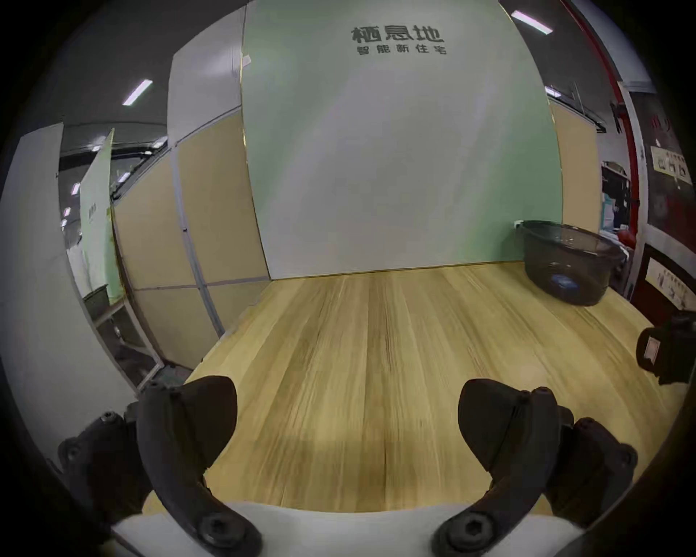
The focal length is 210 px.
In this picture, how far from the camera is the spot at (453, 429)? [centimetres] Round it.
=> ~19 cm
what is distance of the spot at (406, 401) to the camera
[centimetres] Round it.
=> ~25 cm
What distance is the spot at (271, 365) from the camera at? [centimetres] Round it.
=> ~36 cm
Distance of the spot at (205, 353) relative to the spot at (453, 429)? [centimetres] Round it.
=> ~139 cm
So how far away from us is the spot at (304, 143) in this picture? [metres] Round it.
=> ~0.55 m
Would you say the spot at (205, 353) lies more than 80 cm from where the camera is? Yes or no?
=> Yes
